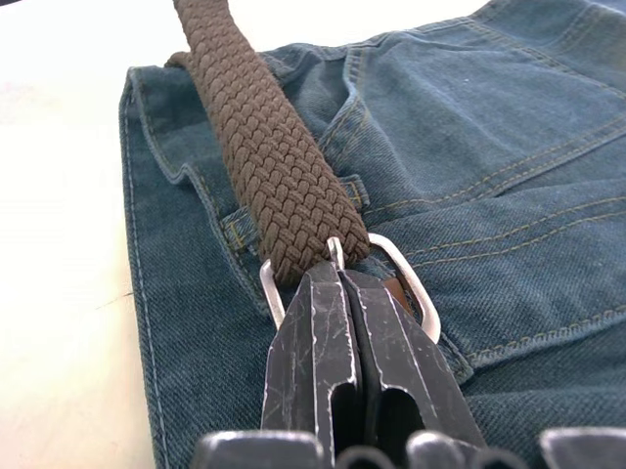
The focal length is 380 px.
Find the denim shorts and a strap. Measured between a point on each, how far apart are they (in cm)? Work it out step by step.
Denim shorts: pixel (470, 132), depth ≈ 18.3 cm
Strap: pixel (298, 202), depth ≈ 11.3 cm
Gap in the image plane ≈ 8.9 cm
Depth gap = 18.3 − 11.3 = 7.0 cm
Total distance = √(gap in the image plane² + depth gap²) = √(8.9² + 7.0²) = 11.3 cm
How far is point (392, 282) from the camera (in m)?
0.11
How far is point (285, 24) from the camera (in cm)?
27.6
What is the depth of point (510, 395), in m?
0.10
